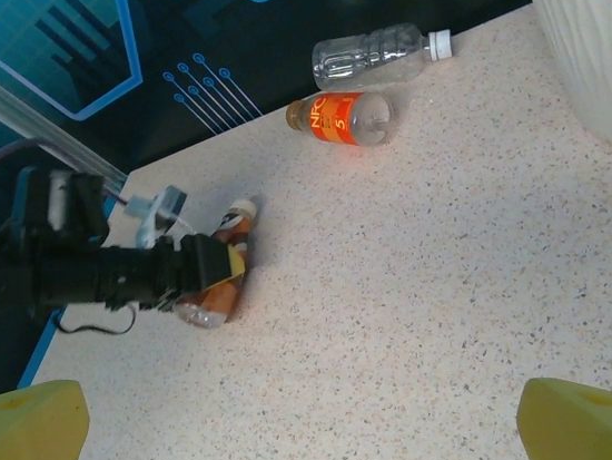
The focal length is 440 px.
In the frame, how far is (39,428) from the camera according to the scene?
0.076 metres

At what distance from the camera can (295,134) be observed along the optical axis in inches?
24.40

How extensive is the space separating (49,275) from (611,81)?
0.440 meters

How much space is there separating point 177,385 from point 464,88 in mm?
459

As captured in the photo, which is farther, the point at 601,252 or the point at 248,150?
the point at 248,150

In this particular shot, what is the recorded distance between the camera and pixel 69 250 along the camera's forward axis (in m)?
0.376

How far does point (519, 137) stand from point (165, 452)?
47.0 cm

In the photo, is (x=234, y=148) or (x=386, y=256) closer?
(x=386, y=256)

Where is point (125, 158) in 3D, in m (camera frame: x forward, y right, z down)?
(0.908, -0.381, -0.150)

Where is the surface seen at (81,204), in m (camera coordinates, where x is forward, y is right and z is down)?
(0.377, -0.197, -0.023)

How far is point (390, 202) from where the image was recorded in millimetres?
449

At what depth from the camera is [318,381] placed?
0.387 meters

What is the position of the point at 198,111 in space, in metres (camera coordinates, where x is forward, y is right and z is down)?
(0.748, -0.185, -0.203)

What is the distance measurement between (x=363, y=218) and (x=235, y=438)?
0.251 meters

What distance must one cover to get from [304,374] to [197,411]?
138 millimetres

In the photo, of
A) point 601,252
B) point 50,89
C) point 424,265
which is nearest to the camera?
point 601,252

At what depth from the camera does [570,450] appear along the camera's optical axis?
7.8cm

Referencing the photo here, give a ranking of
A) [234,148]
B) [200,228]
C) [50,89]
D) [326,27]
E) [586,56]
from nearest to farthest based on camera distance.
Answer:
1. [586,56]
2. [326,27]
3. [200,228]
4. [234,148]
5. [50,89]

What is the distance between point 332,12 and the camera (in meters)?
0.552

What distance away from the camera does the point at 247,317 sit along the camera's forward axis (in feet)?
1.587

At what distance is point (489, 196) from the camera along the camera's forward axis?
38.6 centimetres

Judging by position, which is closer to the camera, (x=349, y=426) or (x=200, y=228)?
(x=349, y=426)

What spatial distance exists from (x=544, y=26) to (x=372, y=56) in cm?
23.6
